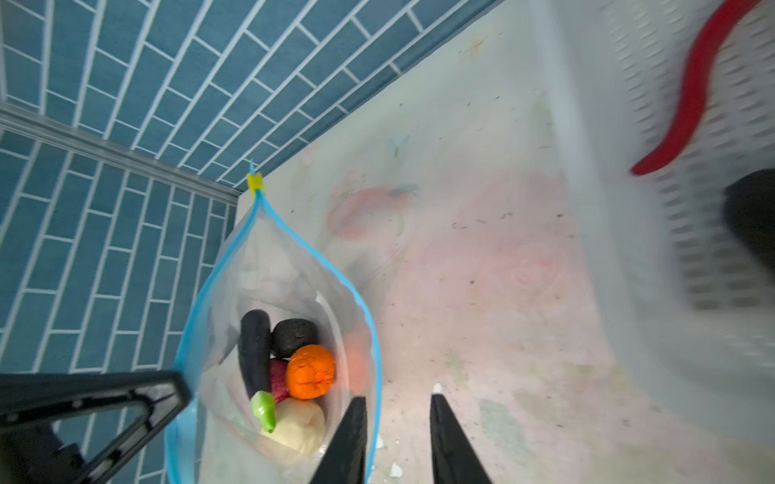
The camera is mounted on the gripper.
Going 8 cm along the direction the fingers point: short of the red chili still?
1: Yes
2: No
1
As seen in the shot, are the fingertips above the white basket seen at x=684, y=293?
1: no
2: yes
1
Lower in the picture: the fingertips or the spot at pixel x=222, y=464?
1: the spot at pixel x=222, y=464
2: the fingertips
1
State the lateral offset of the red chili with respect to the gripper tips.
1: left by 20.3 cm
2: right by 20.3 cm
2
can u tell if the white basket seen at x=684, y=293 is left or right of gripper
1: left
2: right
2
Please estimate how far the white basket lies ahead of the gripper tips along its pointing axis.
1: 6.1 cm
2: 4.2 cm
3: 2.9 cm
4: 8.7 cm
4
